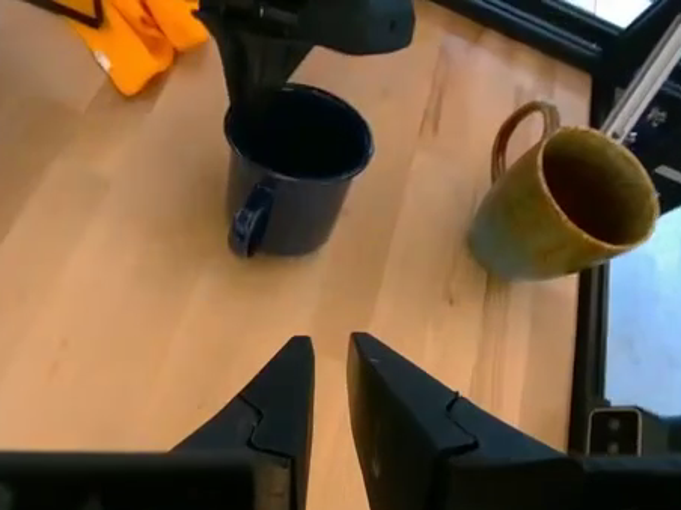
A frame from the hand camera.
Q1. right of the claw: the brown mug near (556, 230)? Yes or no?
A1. yes

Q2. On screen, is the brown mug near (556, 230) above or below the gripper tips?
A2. The brown mug near (556, 230) appears above the gripper tips in the photo.

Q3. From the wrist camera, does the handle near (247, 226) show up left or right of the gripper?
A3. Hmm, left.

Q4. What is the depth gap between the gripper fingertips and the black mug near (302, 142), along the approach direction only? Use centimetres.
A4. Looks like 26.9 cm.

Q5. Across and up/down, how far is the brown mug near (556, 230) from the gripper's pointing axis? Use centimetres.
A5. You'd move 18.6 cm to the right and 3.0 cm down.

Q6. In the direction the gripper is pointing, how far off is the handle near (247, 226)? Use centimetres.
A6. Estimated 22.5 cm.

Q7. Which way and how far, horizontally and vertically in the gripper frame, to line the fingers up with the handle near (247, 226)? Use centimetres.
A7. To center the handle near (247, 226) on the tool axis, the gripper moves 2.9 cm to the left and 2.6 cm down.

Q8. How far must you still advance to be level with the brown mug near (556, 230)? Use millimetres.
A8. Roughly 232 mm.

